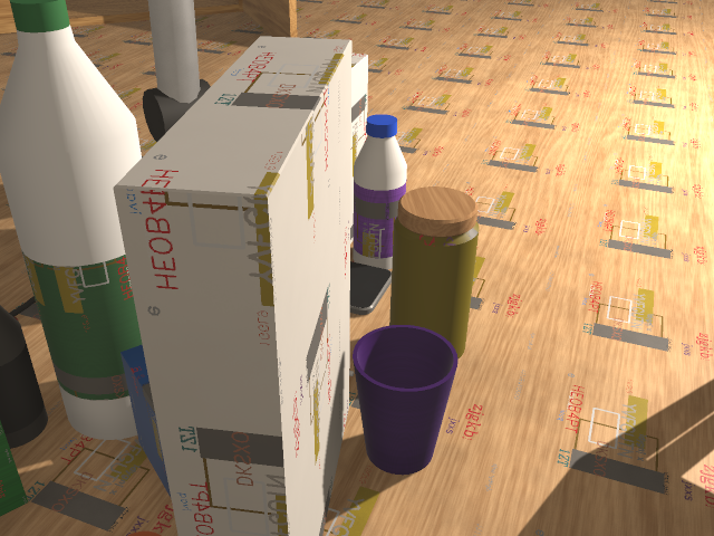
Estimate how far from the lens the cup at (398, 411) is. No need to be exact.
It's about 19 in away.
How far is the jar at (434, 261) from where the picture was taken? No need to be exact.
The depth is 22 in.
In this picture, how far from the camera is point (355, 323)? No need to be exact.
Estimated at 26 in.
Which one is more in the foreground, the bottle at (377, 192) or point (399, 430)?
Point (399, 430), by the look of it.
Is point (334, 96) out past 9 in from the camera? (Y/N)
Y
Could you work out the distance between the bottle at (377, 192) and the cup at (398, 411)? No need to be exact.
Looks like 11 in.
Compared with point (171, 447), is point (137, 362) farther from the camera? (Y/N)
Y
the depth at point (517, 450)? No need to be exact.
I'd estimate 21 in.
